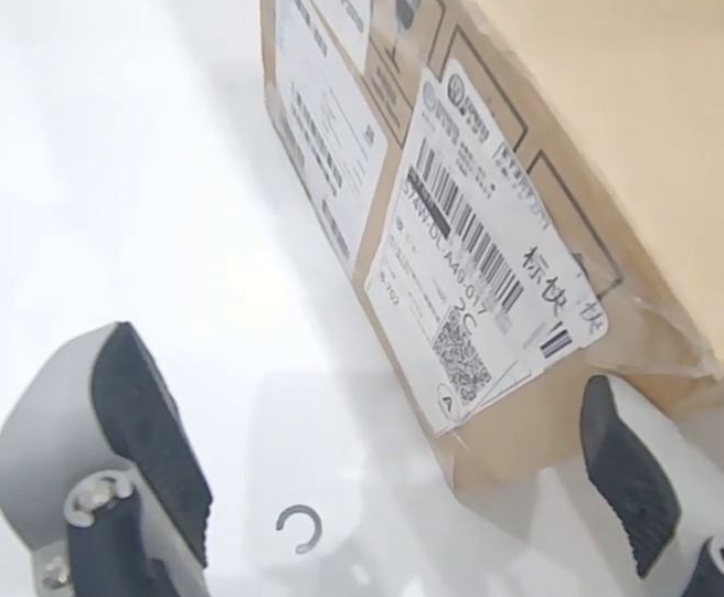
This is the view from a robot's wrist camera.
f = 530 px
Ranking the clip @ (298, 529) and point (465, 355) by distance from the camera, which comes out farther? the clip @ (298, 529)
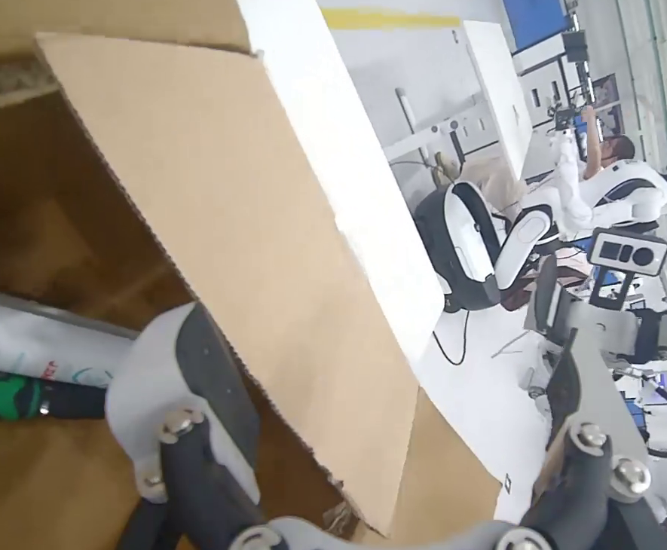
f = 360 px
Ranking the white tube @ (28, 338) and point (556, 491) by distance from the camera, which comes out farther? the white tube @ (28, 338)
